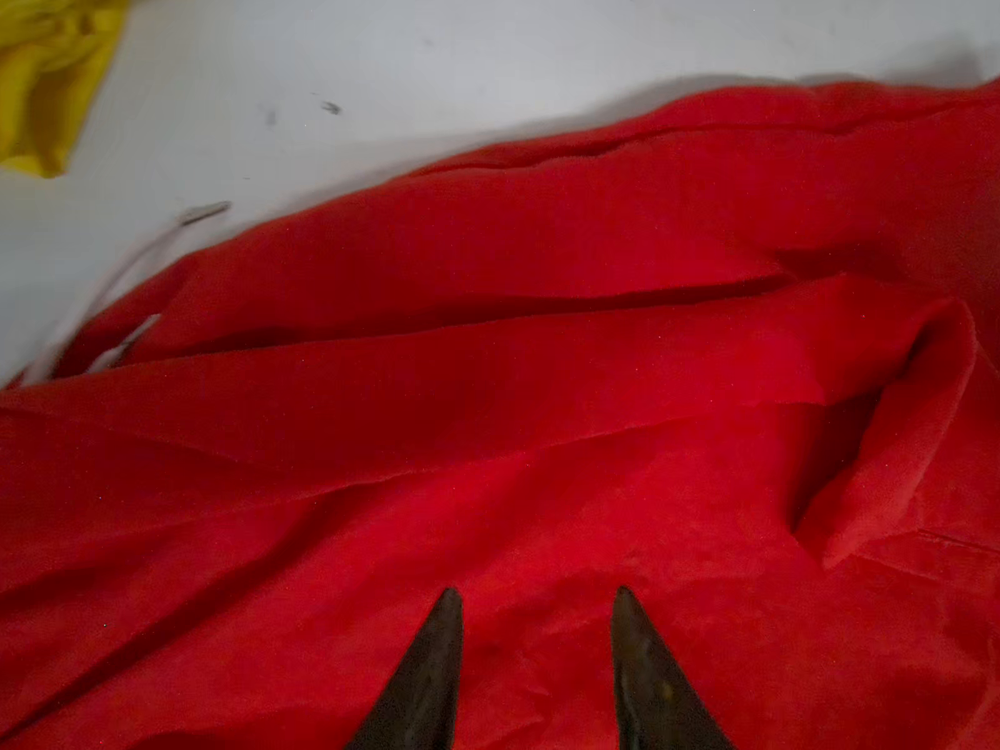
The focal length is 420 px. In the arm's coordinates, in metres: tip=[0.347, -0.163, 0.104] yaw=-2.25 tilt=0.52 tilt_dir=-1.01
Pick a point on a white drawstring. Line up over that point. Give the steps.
White drawstring: pixel (136, 328)
Spot straight below the gripper: (492, 503)
Offset right in the image ~ -0.128 m
Offset up in the image ~ 0.065 m
Image right, in the arm's axes = (cos(yaw), sin(yaw)) = (cos(-2.25), sin(-2.25)) = (-0.628, -0.778)
Image up, in the arm's axes = (-sin(yaw), cos(yaw)) = (0.778, -0.628)
Move = offset right * image right + offset up * image up = -0.128 * (-0.628, -0.778) + 0.065 * (0.778, -0.628) = (0.131, 0.059) m
Target = tip + move = (0.347, -0.163) + (0.131, 0.059) = (0.478, -0.104) m
Distance to move = sqrt(0.131**2 + 0.059**2) = 0.144 m
Lined up before the move (within 0.02 m)? 0.144 >= 0.02, so no
